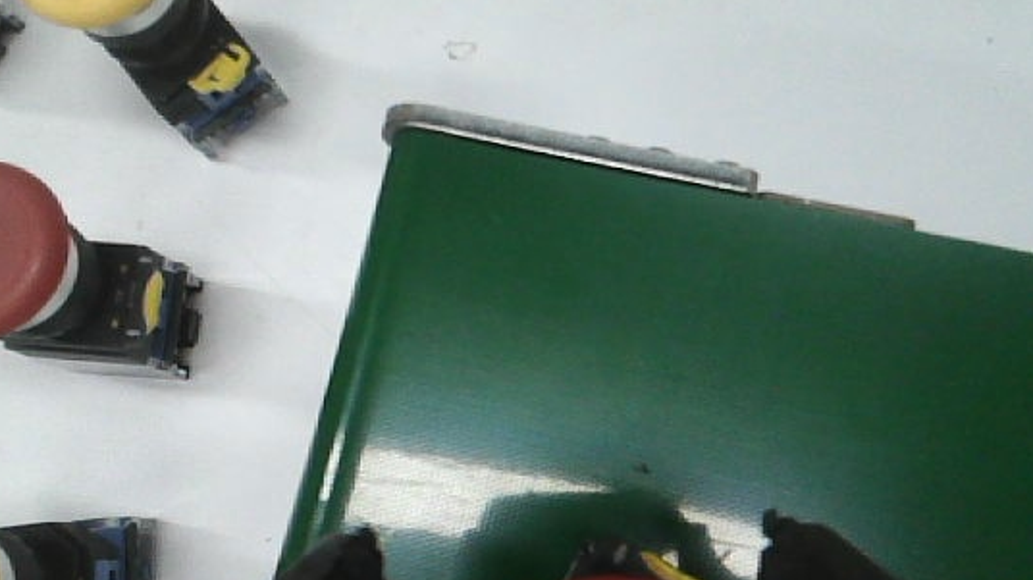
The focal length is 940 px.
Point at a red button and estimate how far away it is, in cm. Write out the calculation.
Location: (10, 237)
Opposite edges: (9, 166), (9, 332)
Apparent span = 332 - 166 = 166 px
Physical span ~ 3.4 cm
Depth = focal length * physical span / apparent span = 940 * 3.4 / 166 = 19.3 cm
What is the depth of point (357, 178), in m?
0.27
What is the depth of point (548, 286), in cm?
19.4
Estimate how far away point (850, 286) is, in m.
0.19
